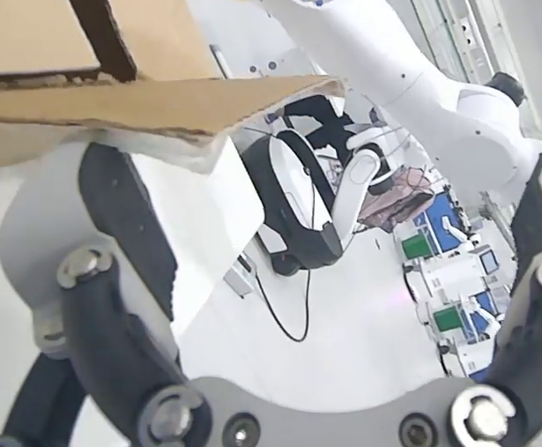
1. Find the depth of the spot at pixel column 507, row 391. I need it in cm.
6.5
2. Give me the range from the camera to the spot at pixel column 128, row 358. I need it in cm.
7.6
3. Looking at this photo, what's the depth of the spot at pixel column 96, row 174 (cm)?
10.2
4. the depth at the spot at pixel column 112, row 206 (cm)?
10.2
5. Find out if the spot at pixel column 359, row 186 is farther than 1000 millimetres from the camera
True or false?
true
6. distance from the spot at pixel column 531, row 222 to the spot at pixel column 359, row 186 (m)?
2.024
